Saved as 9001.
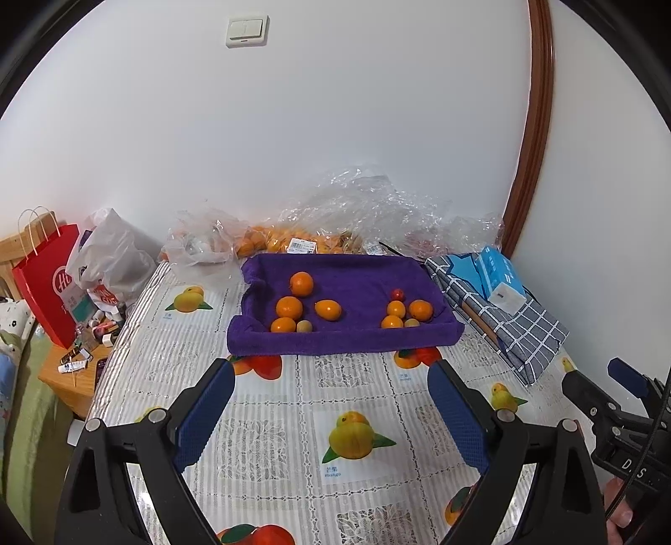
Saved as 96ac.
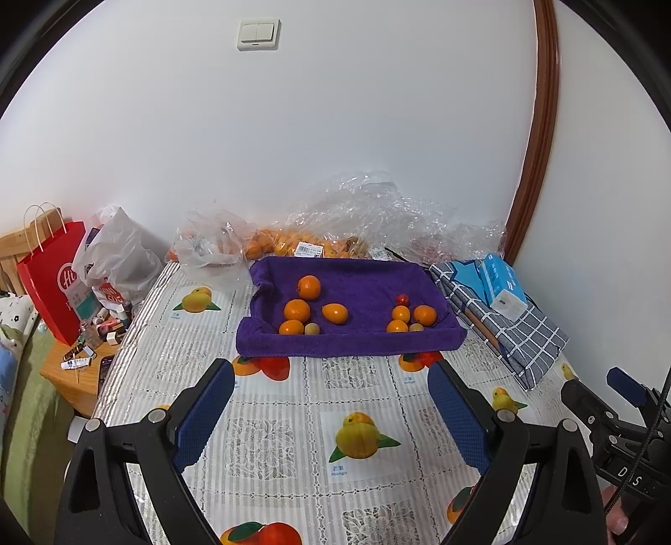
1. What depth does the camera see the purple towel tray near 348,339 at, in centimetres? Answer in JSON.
{"estimate_cm": 35.8}
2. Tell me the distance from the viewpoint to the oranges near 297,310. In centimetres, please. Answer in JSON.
{"estimate_cm": 39.5}
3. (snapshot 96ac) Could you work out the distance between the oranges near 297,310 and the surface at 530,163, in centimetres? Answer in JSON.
{"estimate_cm": 79.3}
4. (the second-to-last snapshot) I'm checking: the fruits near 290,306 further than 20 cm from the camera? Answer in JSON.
{"estimate": true}
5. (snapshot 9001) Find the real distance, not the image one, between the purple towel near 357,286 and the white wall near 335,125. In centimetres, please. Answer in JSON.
{"estimate_cm": 36.5}
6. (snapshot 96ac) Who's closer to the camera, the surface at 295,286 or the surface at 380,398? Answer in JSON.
{"estimate": "surface at 380,398"}
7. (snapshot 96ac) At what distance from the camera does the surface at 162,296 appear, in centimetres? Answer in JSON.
{"estimate_cm": 41.3}
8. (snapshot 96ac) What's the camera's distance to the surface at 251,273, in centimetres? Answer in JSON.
{"estimate_cm": 46.6}
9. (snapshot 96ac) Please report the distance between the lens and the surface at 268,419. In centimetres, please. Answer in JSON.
{"estimate_cm": 27.7}
